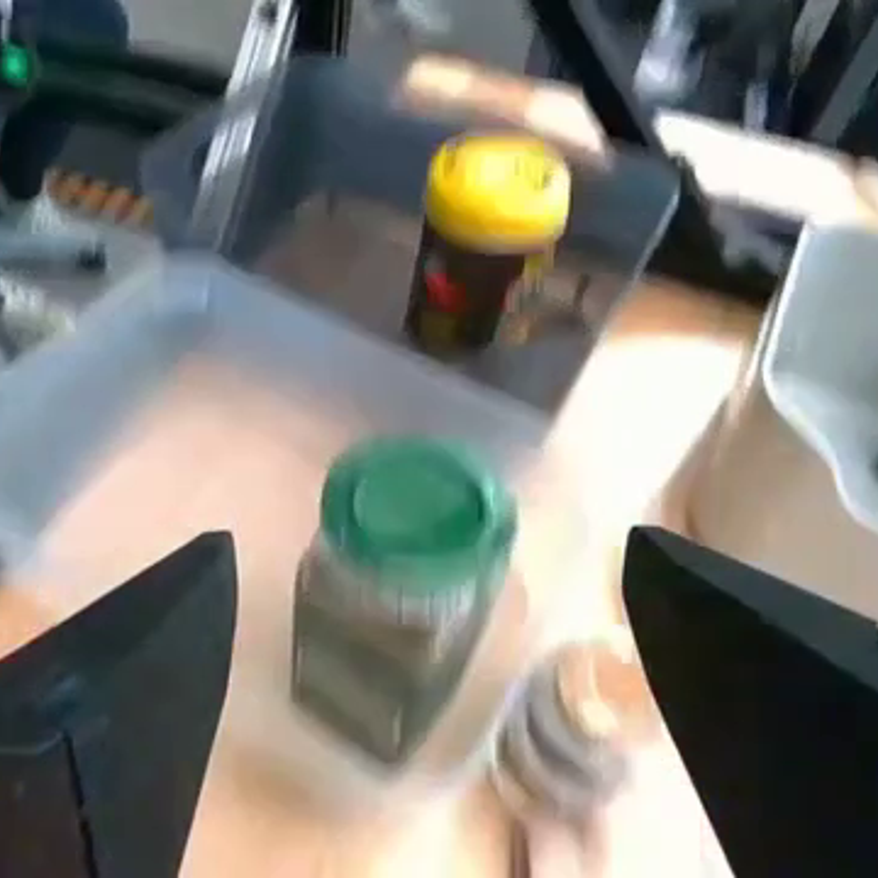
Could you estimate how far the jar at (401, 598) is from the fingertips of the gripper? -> About 6.7cm.
